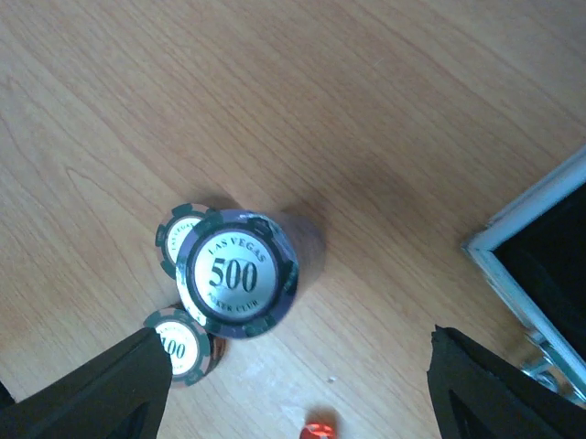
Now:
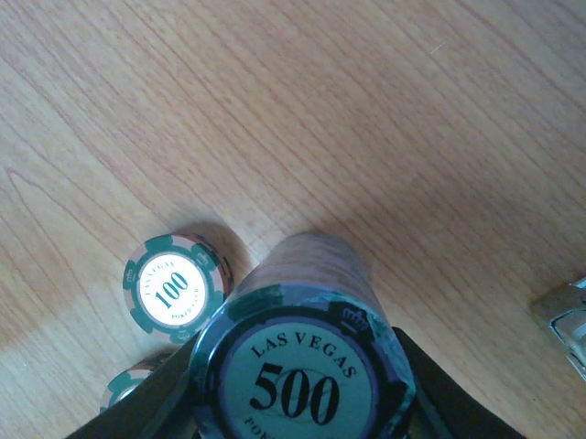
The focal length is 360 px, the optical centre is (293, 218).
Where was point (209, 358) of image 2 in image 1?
on the gripper
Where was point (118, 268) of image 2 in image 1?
[149, 237]
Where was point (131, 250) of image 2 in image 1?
[159, 221]
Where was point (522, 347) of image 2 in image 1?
[454, 275]
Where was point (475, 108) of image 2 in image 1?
[407, 102]
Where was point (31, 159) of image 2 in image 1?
[84, 158]
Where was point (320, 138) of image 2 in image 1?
[298, 130]
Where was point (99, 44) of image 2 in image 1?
[136, 72]
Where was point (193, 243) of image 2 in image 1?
[207, 208]
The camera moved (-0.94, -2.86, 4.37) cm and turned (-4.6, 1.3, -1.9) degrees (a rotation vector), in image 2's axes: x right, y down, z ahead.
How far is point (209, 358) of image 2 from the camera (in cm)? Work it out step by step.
Same point in image 1: it moves with the camera, so can't triangulate
Depth by eye ≈ 7.1 cm
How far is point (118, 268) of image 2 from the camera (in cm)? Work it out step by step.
Same point in image 1: (149, 237)
Lens distortion: small
With the camera's turn undone = (149, 237) rotated by (4.6, -1.3, 1.9) degrees = (139, 203)
Disparity in y = 203 - 268 = -65 px
Pixels from centre = 203 - 218 = -15 px
Depth = (focal length * move down - pixels from centre * move ahead) / disparity = (360 * (-2.86) - (-15) * 4.37) / (-65) = (-1029.6 - (-65.55)) / (-65) = -964.05 / (-65) = 14.8 cm
